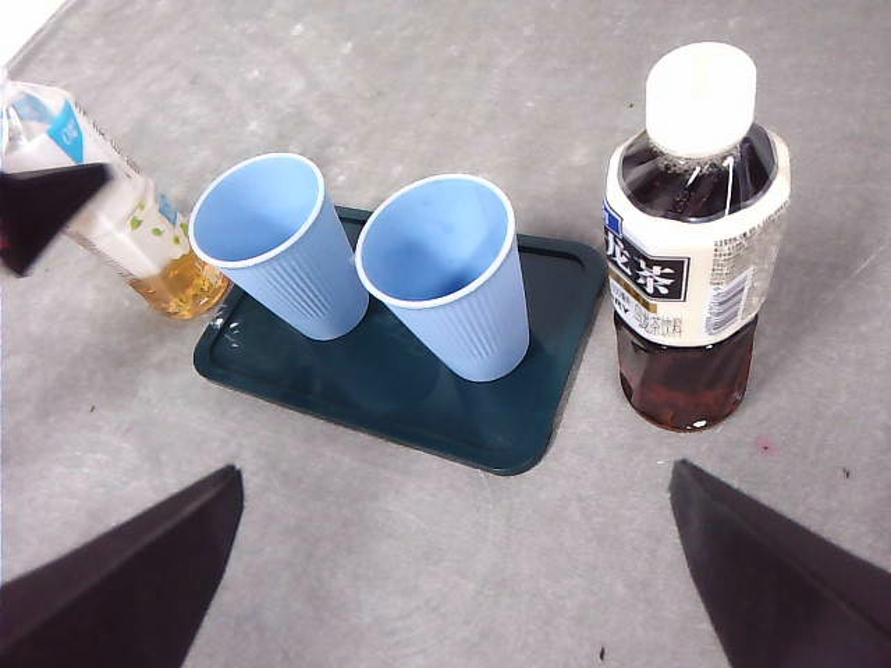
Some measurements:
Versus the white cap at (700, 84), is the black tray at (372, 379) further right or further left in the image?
left
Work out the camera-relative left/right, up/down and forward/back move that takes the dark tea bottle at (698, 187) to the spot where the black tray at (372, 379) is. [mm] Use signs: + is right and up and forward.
(-131, -77, +208)
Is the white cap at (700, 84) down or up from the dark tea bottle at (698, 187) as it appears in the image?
up
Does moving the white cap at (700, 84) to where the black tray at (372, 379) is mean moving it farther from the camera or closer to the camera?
farther
